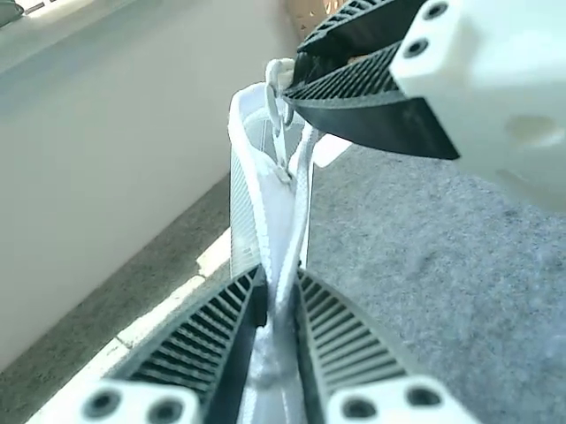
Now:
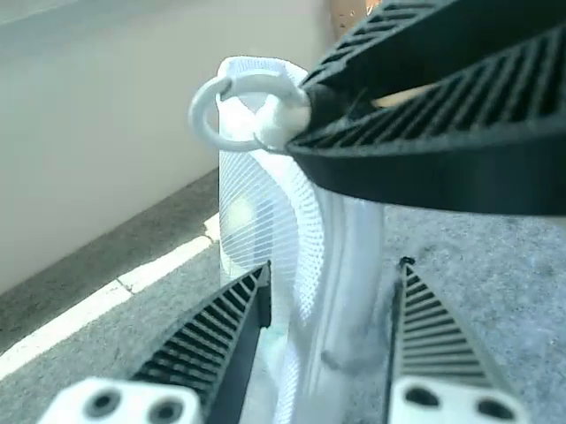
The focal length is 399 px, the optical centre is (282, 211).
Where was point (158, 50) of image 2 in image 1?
[117, 92]
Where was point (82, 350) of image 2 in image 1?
hidden
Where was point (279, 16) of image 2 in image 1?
[237, 31]
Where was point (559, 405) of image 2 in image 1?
out of view
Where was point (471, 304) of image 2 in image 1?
[483, 315]
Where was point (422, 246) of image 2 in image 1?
[422, 255]
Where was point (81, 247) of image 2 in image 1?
[76, 306]
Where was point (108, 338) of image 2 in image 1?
hidden
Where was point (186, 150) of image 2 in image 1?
[166, 186]
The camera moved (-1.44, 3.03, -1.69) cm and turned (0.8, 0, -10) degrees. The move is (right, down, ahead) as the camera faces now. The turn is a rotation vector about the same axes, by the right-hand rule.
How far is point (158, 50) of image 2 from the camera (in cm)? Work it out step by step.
Match in image 1: (117, 92)
Lens distortion: small
With the camera's turn undone = (117, 92) rotated by (-0.8, 0, 10) degrees = (140, 71)
Parallax in y = 71 - 50 = 21 px
Pixels from centre = 71 - 211 = -140 px
Depth = (focal length * move down - pixels from centre * move ahead) / parallax = (399 * 3.03 - (-140) * (-1.69)) / 21 = (1208.97 - 236.6) / 21 = 972.37 / 21 = 46.3 cm
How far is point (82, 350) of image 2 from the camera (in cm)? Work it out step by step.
Match in image 1: hidden, so can't triangulate
Depth by eye ~ 34.9 cm
